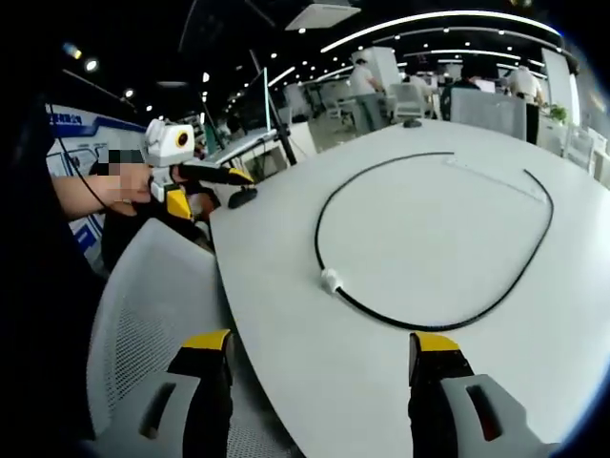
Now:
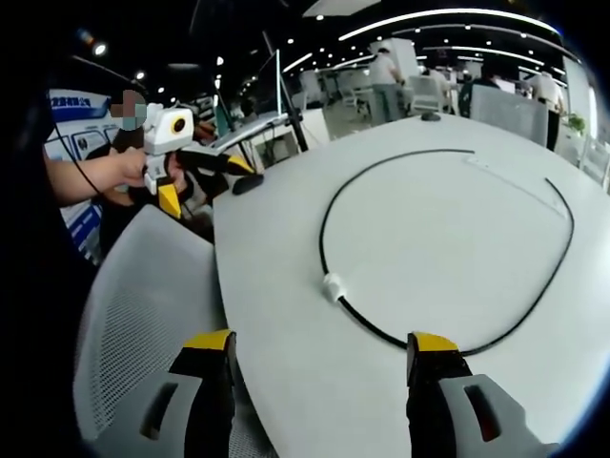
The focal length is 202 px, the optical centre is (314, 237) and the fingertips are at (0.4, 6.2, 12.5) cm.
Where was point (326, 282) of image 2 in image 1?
[324, 277]
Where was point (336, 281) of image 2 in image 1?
[333, 274]
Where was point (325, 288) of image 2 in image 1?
[323, 282]
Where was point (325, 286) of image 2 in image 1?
[323, 280]
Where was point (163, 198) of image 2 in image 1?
[172, 203]
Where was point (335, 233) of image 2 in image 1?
[328, 234]
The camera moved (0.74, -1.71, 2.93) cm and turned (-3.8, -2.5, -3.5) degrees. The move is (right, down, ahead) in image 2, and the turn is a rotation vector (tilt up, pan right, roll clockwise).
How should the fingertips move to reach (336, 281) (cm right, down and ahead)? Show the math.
Match in image 1: (333, 274)
Lens distortion: small
Corrected for the turn = (333, 274) rotated by (3.8, 2.5, 3.5) degrees = (340, 262)
Disparity in y = 262 - 281 = -19 px
Pixels from centre = 262 - 237 = 25 px
Depth = (focal length × move down - pixels from centre × move ahead) / disparity = (202 × (-1.71) - 25 × 2.93) / (-19) = (-345.42 - 73.25) / (-19) = -418.67 / (-19) = 22.0 cm
Right of the camera = (x - centre x) × depth / focal length = (336 - 314) × 22.0 / 202 = 2.4 cm
Down from the camera = (y - centre y) × depth / focal length = (281 - 237) × 22.0 / 202 = 4.8 cm
Offset = (right, down, depth) - fingertips = (2.4, 4.8, 22.0) - (0.4, 6.2, 12.5) = (2.0, -1.4, 9.5) cm
Would the fingertips close on that exact spot? no
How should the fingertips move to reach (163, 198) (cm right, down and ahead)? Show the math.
Match in image 1: (172, 203)
Lens distortion: too large to triangulate
Depth ≈ 17.9 cm
Right of the camera ≈ -17.1 cm
Down from the camera ≈ -4.3 cm
Offset = (right, down, depth) - fingertips = (-17.1, -4.3, 17.9) - (0.4, 6.2, 12.5) = (-17.5, -10.5, 5.4) cm
Would the fingertips close on that exact spot? no
